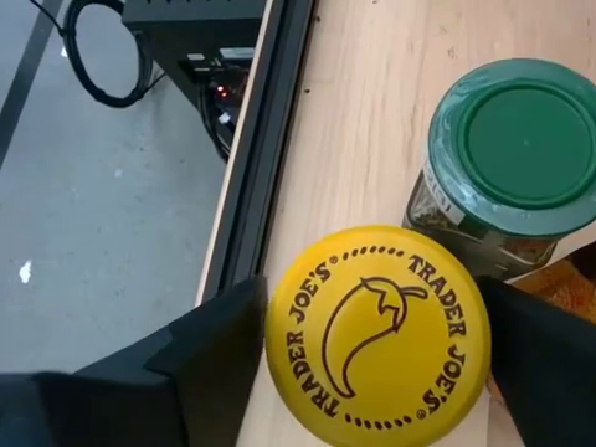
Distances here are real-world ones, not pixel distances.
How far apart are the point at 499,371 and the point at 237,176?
0.14m

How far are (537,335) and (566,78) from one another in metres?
0.06

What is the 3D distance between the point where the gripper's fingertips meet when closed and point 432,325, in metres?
0.03

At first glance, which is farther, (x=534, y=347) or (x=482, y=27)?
(x=482, y=27)

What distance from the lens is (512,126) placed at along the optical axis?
0.289 ft

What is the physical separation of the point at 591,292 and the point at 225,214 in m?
0.15

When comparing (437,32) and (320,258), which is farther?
(437,32)

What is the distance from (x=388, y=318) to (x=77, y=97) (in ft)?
4.84

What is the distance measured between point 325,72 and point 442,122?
144 millimetres

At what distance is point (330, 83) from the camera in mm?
218

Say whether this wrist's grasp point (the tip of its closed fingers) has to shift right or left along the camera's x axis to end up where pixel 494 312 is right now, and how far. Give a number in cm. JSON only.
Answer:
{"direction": "right", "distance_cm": 2.6}

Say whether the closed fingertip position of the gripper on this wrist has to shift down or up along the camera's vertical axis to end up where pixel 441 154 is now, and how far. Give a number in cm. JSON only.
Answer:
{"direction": "up", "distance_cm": 3.6}

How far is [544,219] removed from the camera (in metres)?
0.08

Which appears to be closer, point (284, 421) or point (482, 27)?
point (284, 421)

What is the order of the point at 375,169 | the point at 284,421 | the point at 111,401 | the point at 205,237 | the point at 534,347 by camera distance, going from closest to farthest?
the point at 111,401
the point at 534,347
the point at 284,421
the point at 375,169
the point at 205,237

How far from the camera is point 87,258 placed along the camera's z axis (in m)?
1.17

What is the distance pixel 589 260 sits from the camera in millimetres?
103

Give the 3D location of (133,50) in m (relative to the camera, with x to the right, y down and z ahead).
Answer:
(-0.504, -0.535, 1.294)

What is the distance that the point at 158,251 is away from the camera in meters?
1.14

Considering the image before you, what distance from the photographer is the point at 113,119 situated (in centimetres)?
126.7

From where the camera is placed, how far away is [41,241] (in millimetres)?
1215

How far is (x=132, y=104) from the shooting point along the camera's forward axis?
4.149 ft

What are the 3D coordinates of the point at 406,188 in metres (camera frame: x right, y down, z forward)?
(0.054, -0.018, 0.197)

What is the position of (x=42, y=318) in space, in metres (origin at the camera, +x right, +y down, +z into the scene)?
(-0.692, 0.260, 1.157)

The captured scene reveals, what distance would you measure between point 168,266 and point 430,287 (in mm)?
1117

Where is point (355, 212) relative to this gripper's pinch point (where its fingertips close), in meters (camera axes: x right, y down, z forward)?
(0.008, -0.026, 0.091)

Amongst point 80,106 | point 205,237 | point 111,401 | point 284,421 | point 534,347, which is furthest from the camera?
point 80,106
